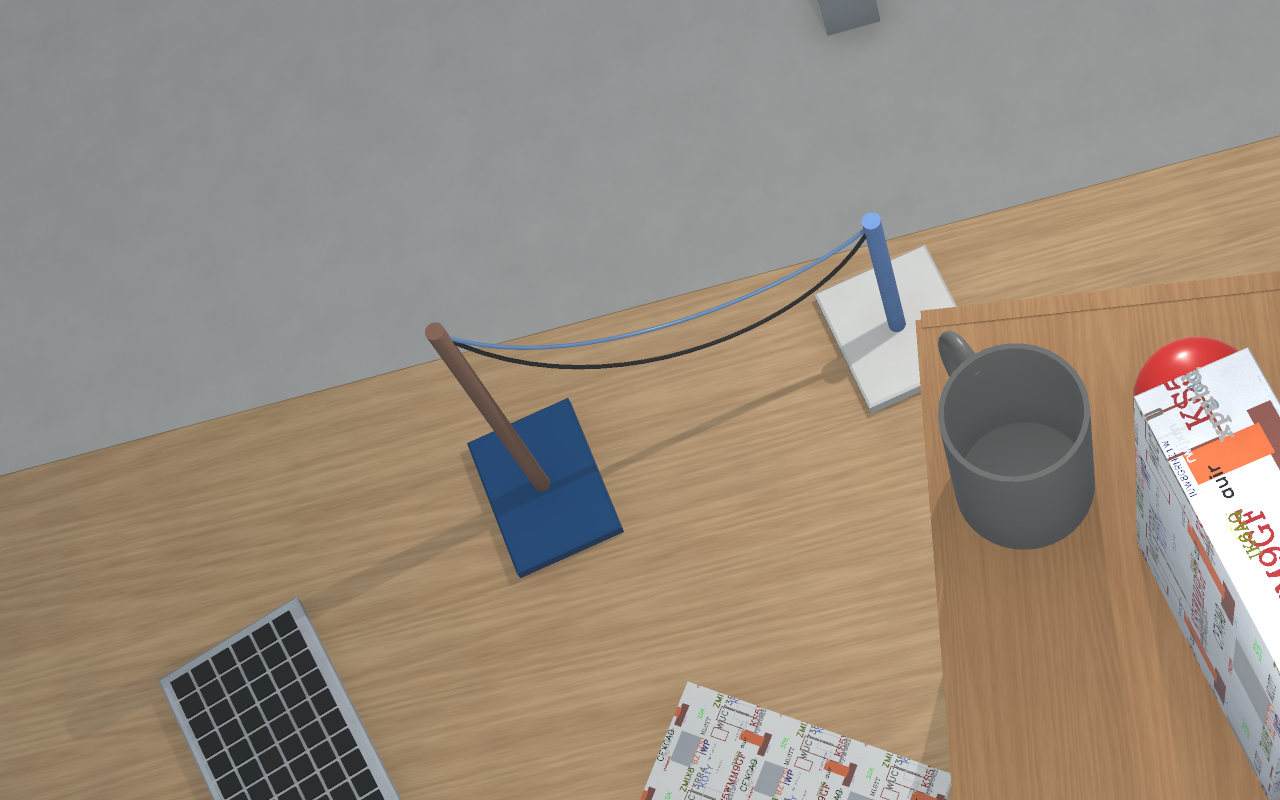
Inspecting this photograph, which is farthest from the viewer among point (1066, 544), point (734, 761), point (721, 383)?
point (721, 383)

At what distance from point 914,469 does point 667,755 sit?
29.5cm

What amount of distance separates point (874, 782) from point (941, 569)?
43.2 cm

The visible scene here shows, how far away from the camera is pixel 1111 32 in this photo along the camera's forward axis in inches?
99.19

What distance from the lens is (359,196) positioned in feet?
8.694

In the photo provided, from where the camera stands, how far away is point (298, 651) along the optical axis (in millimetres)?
1746

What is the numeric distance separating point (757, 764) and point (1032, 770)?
0.489 m

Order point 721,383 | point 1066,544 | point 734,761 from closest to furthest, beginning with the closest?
1. point 1066,544
2. point 734,761
3. point 721,383

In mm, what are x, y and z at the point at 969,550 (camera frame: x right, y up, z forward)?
(184, -84, 1223)

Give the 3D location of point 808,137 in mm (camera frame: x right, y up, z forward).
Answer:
(196, 306, 2550)

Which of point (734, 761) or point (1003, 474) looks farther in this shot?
point (734, 761)

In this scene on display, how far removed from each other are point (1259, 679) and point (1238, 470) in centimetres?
10.0

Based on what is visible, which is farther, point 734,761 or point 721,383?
point 721,383

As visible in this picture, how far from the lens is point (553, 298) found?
99.93 inches

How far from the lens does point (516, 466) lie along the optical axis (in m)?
1.769

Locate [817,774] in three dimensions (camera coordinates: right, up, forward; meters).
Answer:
(0.132, -0.278, 1.623)

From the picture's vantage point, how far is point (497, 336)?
2.534 m

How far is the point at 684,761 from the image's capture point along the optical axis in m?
1.648

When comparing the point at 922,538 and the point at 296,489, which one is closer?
the point at 922,538

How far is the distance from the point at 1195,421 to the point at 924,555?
68.8cm

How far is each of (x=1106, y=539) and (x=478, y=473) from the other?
0.688 meters

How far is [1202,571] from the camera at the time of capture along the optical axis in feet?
3.401

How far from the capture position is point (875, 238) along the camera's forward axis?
159.7cm
